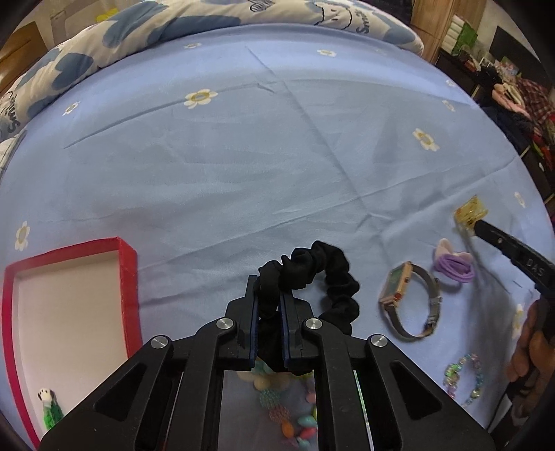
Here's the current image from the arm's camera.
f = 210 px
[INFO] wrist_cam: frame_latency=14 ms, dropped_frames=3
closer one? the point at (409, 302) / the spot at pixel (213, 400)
It looks like the spot at pixel (213, 400) is nearer.
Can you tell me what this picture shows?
A black gripper reaches over a blue flowered bed sheet with a black scrunchie, other small accessories and a red-rimmed box on it, while another dark gripper comes in from the right.
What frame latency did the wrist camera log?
14 ms
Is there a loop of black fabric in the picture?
Yes, there is.
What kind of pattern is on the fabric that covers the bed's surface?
It has small, scattered pale flowers with yellow centres on a blue background.
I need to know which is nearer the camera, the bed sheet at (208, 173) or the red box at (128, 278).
The red box is closer.
